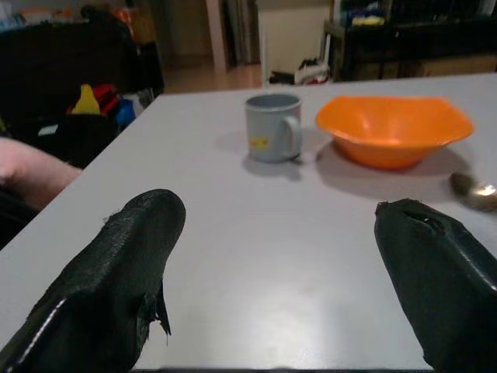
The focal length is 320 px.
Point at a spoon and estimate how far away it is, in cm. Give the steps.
Position in the image: (477, 194)
Opposite edges: (468, 206), (478, 181)
Apparent size = √((478 − 468)² + (206 − 181)²) = 27 px
Actual size ≈ 2.9 cm
Distance = focal length × actual size ÷ apparent size = 320 × 2.9 ÷ 27 = 34.4 cm
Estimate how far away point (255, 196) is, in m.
0.38
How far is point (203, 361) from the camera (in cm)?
20.7
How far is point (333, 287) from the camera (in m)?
0.25
